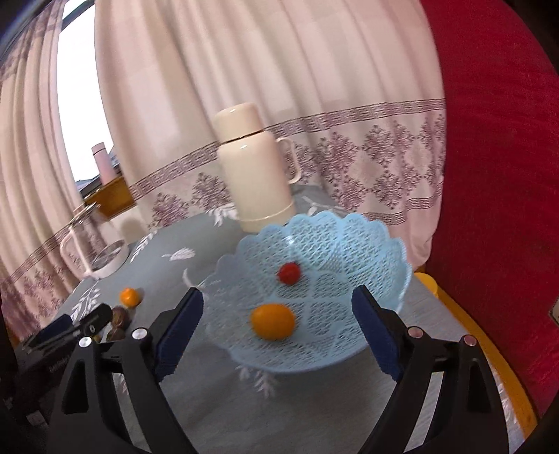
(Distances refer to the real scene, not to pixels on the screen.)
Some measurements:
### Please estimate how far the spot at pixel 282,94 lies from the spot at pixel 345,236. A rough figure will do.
50 cm

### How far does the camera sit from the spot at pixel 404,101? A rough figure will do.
58 cm

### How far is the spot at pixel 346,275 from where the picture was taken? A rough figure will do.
25 cm

